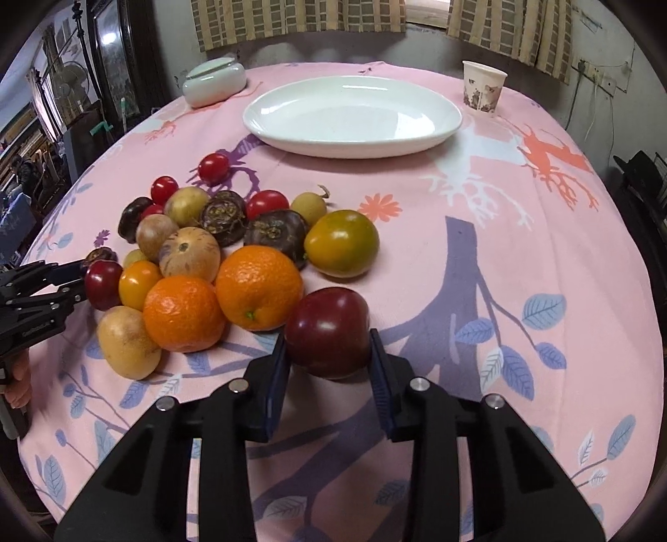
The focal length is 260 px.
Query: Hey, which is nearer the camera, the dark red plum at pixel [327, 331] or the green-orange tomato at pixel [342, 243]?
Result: the dark red plum
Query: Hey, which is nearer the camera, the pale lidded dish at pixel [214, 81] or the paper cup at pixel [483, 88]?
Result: the paper cup
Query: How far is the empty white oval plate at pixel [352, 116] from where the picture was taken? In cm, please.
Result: about 27.5 cm
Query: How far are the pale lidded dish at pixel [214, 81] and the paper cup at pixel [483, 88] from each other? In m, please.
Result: about 0.466 m
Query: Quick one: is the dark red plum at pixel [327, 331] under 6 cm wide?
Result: yes
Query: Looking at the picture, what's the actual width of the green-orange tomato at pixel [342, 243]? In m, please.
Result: about 0.038 m
